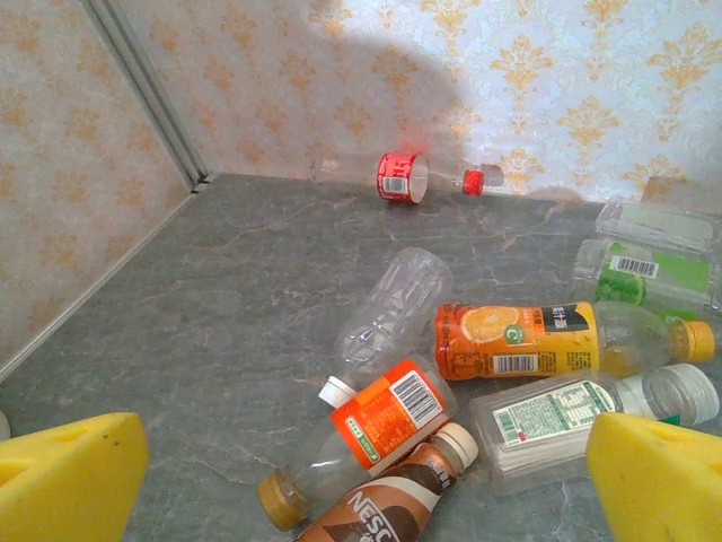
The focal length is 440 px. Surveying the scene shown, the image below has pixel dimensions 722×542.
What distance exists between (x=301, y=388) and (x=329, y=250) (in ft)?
0.634

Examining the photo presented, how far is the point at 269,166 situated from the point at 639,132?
524 mm

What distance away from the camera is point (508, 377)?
37.8cm

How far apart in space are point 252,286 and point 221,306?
0.141ft

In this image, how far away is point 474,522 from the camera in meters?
0.309

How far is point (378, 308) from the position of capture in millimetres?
391

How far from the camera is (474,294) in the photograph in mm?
455

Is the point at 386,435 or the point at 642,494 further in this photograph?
the point at 386,435

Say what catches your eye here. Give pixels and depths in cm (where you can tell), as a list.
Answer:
- clear bottle (395, 298)
- red cola-labelled bottle (395, 176): 54.9 cm
- brown coffee bottle (389, 509): 27.8 cm
- orange-labelled bottle (389, 412): 31.9 cm
- orange juice bottle (513, 340): 34.3 cm

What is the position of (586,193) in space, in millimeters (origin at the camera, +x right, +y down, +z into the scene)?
(259, -86, 514)

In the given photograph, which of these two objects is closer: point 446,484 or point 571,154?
point 446,484

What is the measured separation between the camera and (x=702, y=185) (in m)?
0.452

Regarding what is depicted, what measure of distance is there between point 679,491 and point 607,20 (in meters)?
0.446

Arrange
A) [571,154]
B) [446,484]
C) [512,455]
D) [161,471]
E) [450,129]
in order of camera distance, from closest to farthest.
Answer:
[512,455] → [446,484] → [161,471] → [571,154] → [450,129]

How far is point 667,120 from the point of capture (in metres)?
0.426

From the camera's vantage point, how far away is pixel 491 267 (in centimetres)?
47.7

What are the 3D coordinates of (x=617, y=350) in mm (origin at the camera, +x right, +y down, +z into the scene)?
(187, 62, 325)

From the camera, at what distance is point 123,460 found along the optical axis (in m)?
0.086
